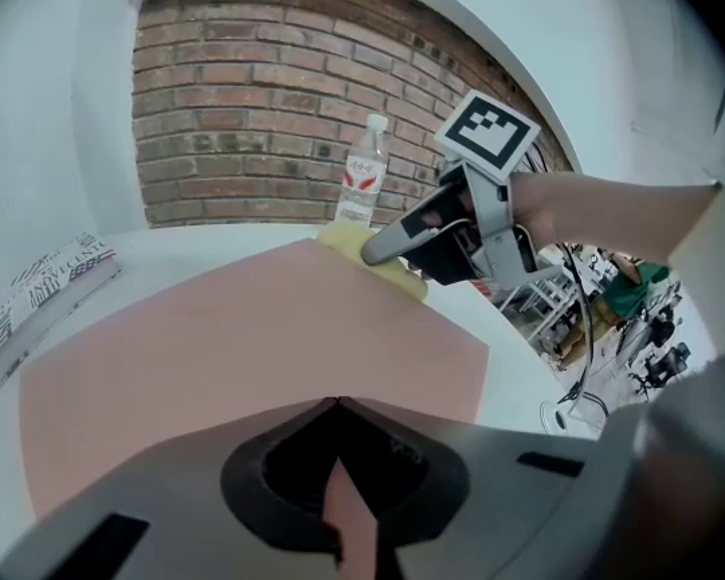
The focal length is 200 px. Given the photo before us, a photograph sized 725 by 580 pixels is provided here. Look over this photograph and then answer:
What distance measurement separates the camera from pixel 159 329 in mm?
102

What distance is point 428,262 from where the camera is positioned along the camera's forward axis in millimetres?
206

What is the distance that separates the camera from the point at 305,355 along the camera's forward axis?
127 millimetres

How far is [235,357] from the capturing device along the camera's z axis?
111mm

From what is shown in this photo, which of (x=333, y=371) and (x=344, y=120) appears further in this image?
(x=344, y=120)

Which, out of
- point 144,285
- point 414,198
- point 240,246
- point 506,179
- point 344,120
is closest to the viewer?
point 506,179

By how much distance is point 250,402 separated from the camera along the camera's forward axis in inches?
3.89

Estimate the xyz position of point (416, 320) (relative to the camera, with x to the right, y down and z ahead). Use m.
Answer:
(0.047, 0.026, 0.174)

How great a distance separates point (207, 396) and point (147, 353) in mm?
59

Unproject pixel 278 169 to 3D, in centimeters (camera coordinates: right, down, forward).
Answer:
(-22.1, -33.5, 48.7)

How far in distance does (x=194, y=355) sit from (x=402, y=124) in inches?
29.55

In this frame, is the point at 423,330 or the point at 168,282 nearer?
the point at 423,330

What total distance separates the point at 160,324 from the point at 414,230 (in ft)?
0.715

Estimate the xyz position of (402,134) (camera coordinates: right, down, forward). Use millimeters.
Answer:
(137, -490, 565)

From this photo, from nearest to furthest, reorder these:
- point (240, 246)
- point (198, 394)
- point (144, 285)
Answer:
point (198, 394), point (144, 285), point (240, 246)

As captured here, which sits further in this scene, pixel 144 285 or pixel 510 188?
pixel 144 285

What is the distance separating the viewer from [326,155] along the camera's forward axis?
1.701ft

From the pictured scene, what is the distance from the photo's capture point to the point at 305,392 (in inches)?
4.43

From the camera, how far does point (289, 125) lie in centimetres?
42.5

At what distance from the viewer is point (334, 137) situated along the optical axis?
0.495 metres

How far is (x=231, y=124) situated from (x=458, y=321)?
0.647 metres

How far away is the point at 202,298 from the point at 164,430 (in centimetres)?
9.7

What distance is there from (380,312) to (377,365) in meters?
0.048
